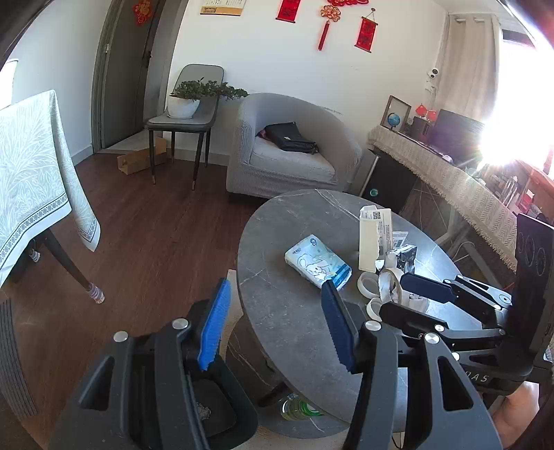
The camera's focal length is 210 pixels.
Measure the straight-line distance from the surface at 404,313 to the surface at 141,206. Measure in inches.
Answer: 50.4 inches
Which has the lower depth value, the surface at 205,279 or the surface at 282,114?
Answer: the surface at 205,279
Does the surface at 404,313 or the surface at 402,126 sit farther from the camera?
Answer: the surface at 402,126
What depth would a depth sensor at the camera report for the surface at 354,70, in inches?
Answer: 47.9 inches
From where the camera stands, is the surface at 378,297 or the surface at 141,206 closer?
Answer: the surface at 378,297
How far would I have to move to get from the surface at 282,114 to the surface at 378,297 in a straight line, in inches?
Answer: 56.4 inches
